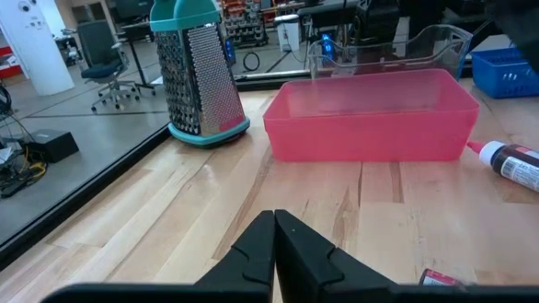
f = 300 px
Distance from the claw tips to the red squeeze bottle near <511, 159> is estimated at 32.1 cm.
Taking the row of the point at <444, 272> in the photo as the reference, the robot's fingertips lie above it.
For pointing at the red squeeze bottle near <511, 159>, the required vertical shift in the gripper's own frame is down.
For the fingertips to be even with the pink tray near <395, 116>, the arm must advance 24.7 cm.
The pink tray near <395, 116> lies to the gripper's right.
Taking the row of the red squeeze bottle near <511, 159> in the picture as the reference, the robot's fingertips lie below it.
